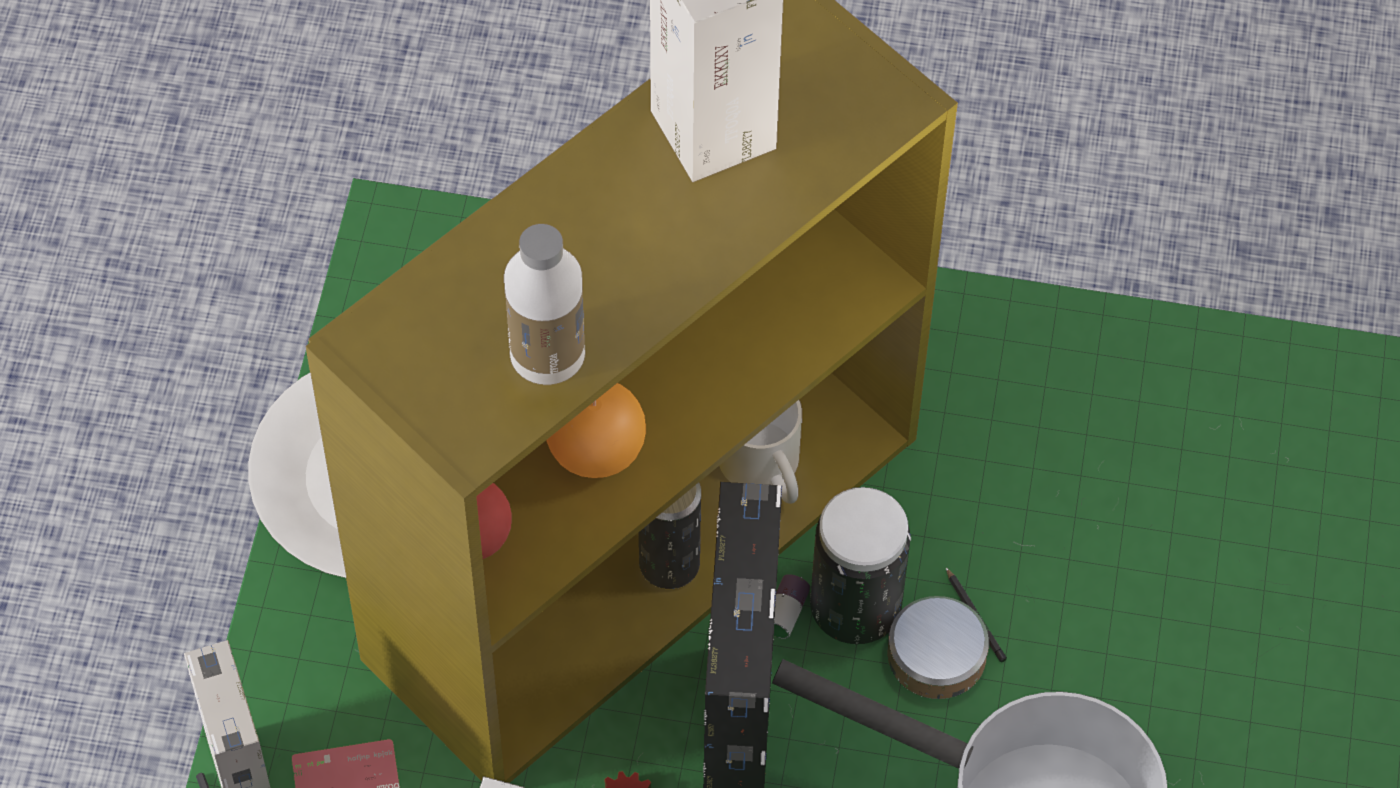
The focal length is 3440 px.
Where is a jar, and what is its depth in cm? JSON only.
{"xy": [859, 565], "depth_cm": 284.5}
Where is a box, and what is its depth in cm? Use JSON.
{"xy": [741, 635], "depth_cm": 264.6}
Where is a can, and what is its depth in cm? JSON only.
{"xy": [673, 543], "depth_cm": 290.5}
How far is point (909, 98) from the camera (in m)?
2.629
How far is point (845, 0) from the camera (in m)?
4.085
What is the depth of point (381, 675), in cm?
293.7
